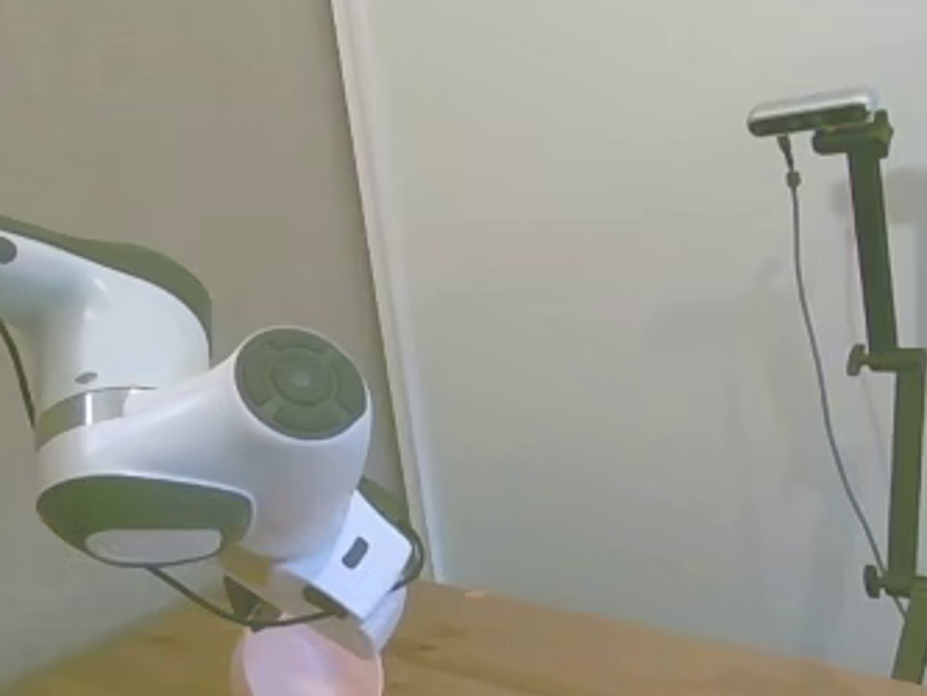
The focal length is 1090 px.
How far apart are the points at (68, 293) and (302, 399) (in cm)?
14.9
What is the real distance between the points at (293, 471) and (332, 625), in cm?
20.0
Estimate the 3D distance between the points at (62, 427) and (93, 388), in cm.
2.5
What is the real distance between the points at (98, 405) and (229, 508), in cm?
8.5
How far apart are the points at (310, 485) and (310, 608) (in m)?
0.179
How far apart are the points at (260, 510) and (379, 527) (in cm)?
11.5
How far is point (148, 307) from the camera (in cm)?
60.0
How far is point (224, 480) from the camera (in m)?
0.566
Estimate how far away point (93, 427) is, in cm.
55.6
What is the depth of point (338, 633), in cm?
73.9
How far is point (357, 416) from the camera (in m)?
0.569
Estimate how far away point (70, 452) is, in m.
0.553
